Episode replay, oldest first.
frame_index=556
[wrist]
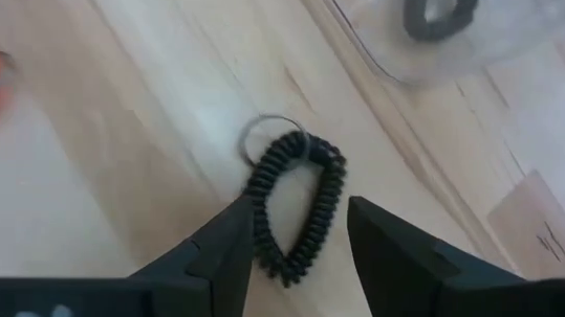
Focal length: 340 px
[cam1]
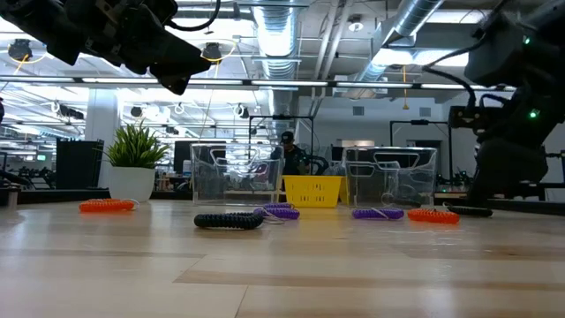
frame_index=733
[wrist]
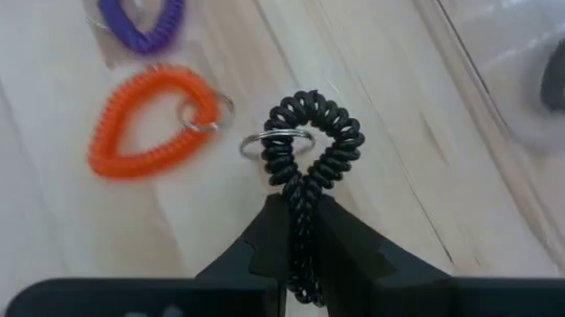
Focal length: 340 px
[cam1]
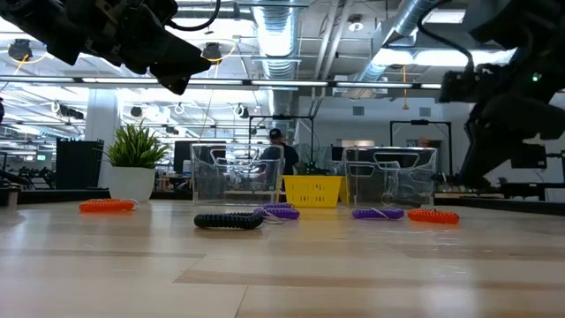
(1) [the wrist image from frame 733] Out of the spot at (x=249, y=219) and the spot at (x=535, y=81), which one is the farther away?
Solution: spot at (x=535, y=81)
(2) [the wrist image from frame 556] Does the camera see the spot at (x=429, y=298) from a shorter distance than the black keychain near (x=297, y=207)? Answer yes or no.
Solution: Yes
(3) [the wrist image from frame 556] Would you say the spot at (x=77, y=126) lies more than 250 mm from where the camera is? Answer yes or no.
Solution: No
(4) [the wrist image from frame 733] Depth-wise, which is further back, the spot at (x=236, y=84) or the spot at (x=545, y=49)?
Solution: spot at (x=545, y=49)
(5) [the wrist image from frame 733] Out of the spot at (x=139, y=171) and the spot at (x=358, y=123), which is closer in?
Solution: spot at (x=358, y=123)
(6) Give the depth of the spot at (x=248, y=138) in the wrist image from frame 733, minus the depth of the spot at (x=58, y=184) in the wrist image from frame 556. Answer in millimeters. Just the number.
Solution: 43
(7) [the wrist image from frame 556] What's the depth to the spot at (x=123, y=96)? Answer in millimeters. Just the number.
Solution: 117
